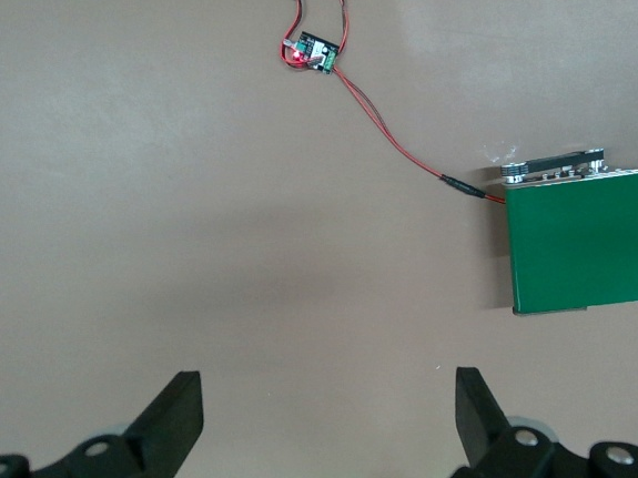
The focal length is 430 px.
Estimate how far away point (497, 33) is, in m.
0.505
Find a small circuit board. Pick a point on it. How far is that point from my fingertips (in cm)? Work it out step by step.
Where the fingertips would meet: at (331, 379), depth ≈ 16.4 cm
Small circuit board: at (312, 46), depth ≈ 51.6 cm
Forward = object depth − fingertip depth = 51.6 − 16.4 = 35.2 cm
Right of the fingertips ≈ -4.5 cm
Down from the fingertips ≈ -26.8 cm
Straight-line distance = √(forward² + right² + down²) = √(35.2² + (-4.5)² + (-26.8)²) = 44.5 cm
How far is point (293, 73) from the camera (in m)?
0.531
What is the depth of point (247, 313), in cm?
60.4
